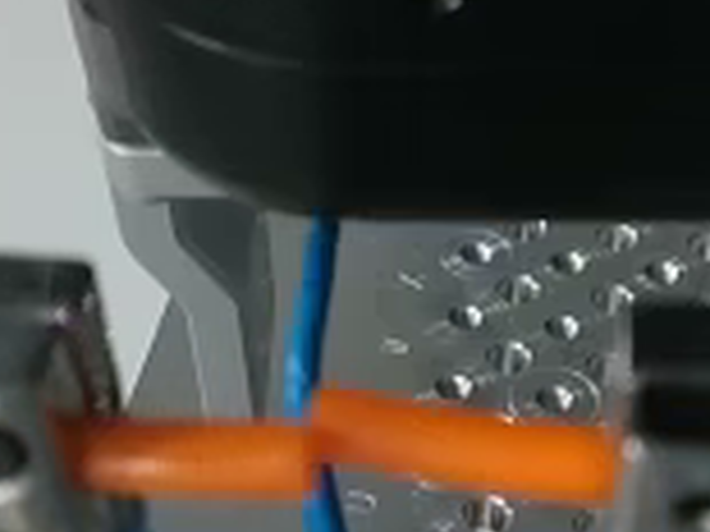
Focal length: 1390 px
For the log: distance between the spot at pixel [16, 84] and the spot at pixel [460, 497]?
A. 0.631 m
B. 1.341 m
B
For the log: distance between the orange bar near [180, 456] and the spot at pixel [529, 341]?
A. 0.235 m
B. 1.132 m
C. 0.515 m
A
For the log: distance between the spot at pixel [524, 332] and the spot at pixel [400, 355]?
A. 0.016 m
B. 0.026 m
B
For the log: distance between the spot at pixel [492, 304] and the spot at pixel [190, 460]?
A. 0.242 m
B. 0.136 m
A
